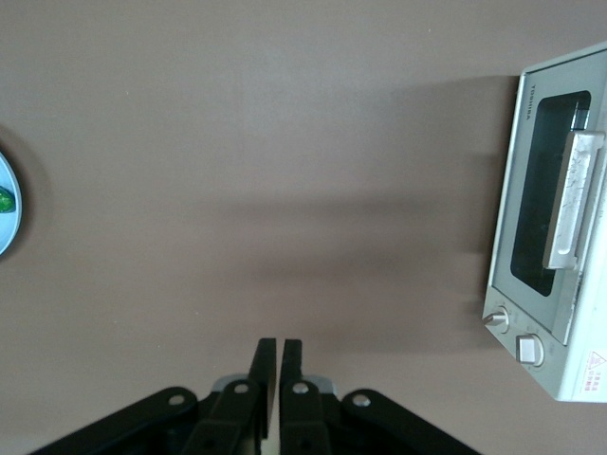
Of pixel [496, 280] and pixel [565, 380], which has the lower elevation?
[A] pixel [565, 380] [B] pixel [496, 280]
B

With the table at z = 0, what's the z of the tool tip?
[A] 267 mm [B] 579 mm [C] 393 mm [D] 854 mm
C

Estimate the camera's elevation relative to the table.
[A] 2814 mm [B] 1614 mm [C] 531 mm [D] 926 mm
C

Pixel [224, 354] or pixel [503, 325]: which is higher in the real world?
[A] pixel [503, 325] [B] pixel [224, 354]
A

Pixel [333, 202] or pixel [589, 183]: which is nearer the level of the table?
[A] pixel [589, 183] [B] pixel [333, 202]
B

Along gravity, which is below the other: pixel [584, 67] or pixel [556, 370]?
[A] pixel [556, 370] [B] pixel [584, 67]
B

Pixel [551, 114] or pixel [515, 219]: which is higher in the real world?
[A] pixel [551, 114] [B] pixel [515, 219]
A

